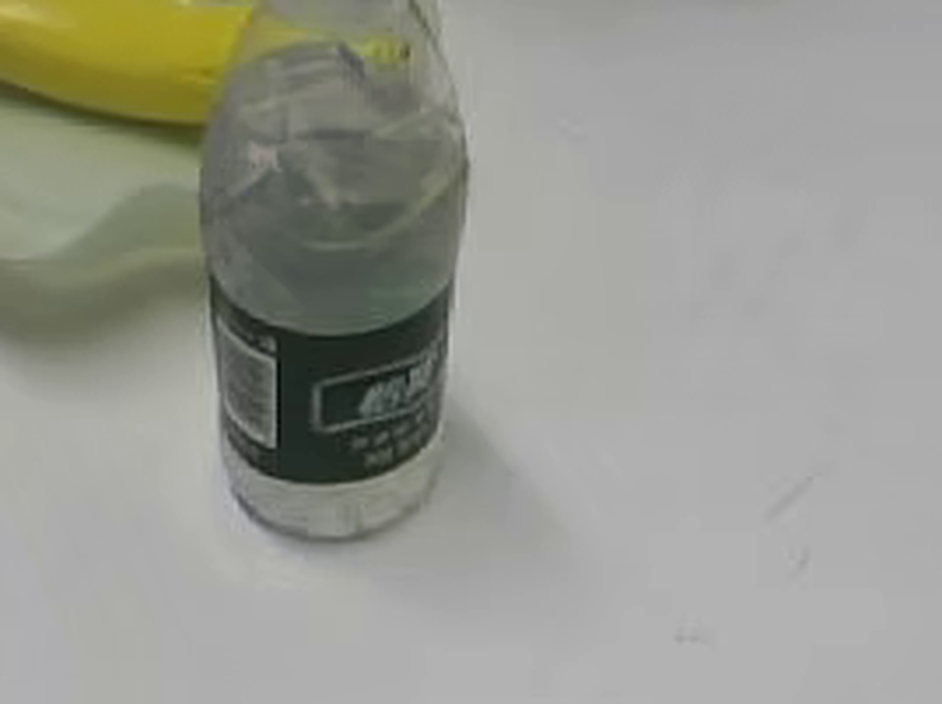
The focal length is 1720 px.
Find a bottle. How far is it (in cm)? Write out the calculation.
Location: (337, 141)
Edges: (204, 189), (463, 189)
Span in the image = 463 - 204 = 259 px
Real span ≈ 5.6 cm
Distance from the camera = focal length · real span / span in the image = 1720 · 5.6 / 259 = 37.2 cm
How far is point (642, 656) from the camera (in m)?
0.421
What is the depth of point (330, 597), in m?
0.429
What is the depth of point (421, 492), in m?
0.442
